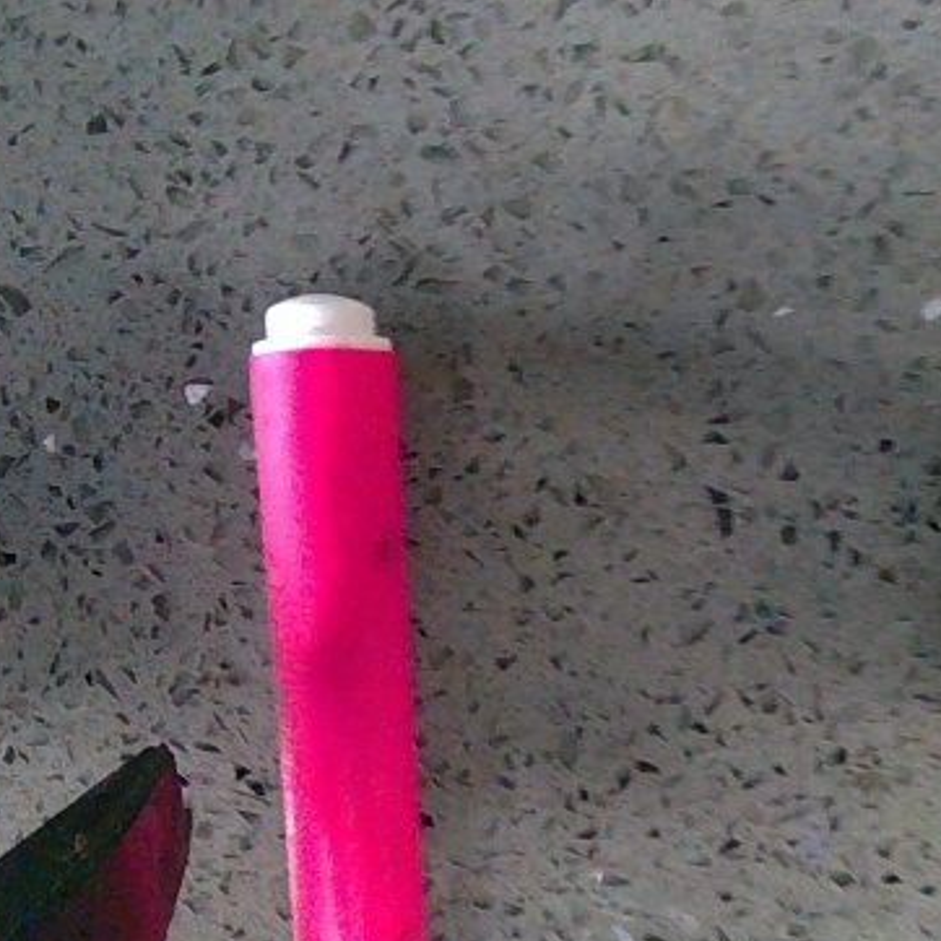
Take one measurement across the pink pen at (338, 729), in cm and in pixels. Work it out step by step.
Actual span ≈ 1.4 cm
Edges: (282, 733), (412, 726)
Span in pixels = sqrt((412 - 282)^2 + (733 - 726)^2) = 130 px
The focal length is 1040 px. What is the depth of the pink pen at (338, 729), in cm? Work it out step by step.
Depth = focal length * actual span / span in pixels = 1040 * 1.4 / 130 = 11.2 cm
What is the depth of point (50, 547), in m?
0.123
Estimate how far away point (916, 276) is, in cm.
11.7
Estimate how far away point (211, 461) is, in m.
0.122
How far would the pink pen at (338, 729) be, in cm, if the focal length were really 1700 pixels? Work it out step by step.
Depth = focal length * actual span / span in pixels = 1700 * 1.4 / 130 = 18.3 cm
